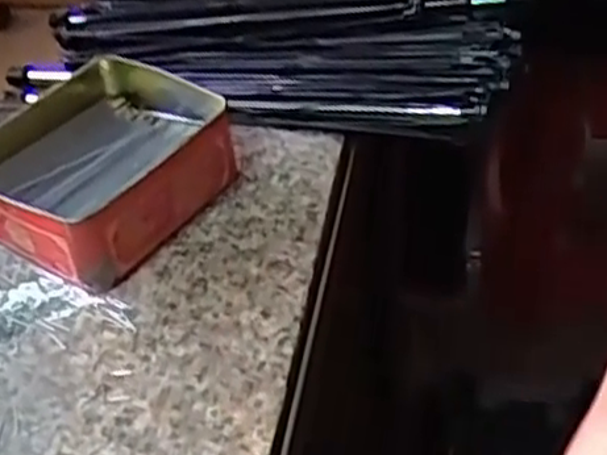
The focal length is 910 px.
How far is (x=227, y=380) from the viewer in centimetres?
40.7

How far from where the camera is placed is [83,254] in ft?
1.425

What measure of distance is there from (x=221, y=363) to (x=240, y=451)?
48 millimetres

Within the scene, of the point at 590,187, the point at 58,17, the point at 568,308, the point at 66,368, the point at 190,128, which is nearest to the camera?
the point at 66,368

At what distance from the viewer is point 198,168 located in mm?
476

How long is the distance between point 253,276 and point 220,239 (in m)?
0.034

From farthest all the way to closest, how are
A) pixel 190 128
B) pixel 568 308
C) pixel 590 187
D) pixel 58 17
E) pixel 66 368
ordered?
pixel 568 308 > pixel 590 187 > pixel 58 17 > pixel 190 128 > pixel 66 368

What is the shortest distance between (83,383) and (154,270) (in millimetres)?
75

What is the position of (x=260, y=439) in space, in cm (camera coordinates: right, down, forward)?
(-1.8, 8.9, 38.4)

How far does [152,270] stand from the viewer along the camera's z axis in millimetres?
464

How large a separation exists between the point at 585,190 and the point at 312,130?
89.6 cm

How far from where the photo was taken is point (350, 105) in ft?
1.711

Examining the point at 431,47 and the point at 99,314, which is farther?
the point at 431,47

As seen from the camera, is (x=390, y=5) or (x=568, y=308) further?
(x=568, y=308)

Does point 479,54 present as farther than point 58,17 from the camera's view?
No

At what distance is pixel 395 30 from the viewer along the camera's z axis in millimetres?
539

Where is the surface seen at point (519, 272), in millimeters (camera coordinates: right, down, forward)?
(357, 75, 1498)

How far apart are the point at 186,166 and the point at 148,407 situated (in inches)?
4.99

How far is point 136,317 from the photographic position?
1.446 feet

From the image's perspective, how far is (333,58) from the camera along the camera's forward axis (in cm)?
54.0

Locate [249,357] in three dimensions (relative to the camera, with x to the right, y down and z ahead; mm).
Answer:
(-25, 59, 417)

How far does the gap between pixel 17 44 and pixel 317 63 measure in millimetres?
270

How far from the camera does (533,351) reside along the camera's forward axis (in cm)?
167.8
